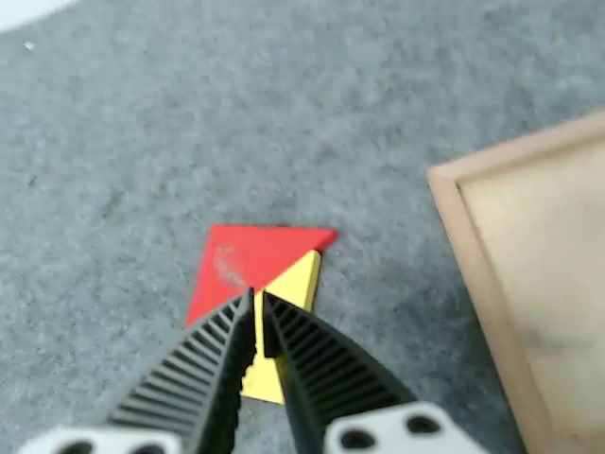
[request] Report the depth value at the red triangle at (249, 256).
[reply] 203 mm.
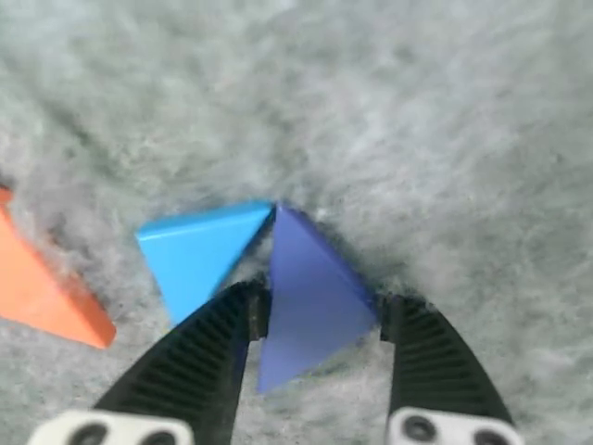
[request] Report the depth value at the light blue triangle at (199, 253).
[reply] 106 mm.
